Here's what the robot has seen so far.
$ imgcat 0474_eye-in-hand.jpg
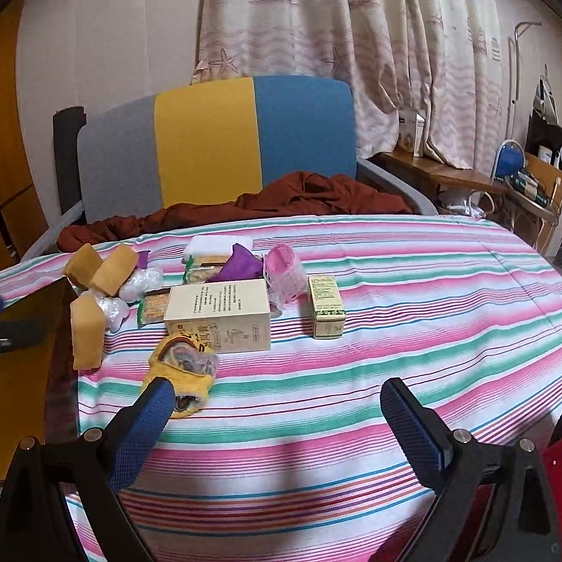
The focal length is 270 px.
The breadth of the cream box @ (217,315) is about 0.096 meters.
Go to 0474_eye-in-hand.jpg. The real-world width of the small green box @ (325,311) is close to 0.033 meters.
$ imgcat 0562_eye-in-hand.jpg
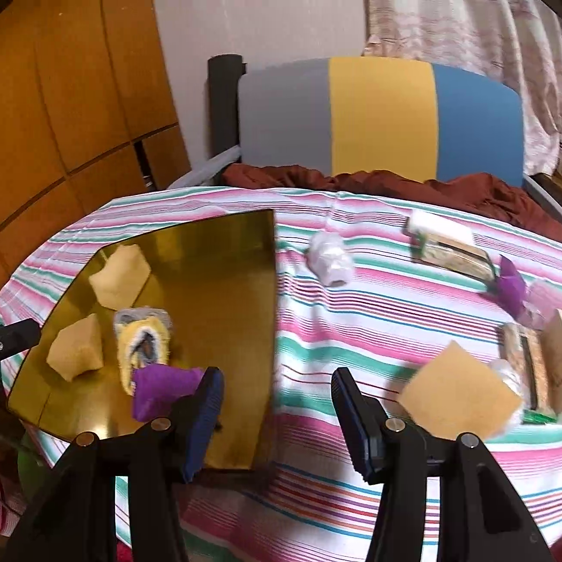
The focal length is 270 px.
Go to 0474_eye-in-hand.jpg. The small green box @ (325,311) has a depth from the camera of 0.259 meters.
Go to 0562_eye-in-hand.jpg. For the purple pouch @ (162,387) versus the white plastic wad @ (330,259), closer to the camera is the purple pouch.
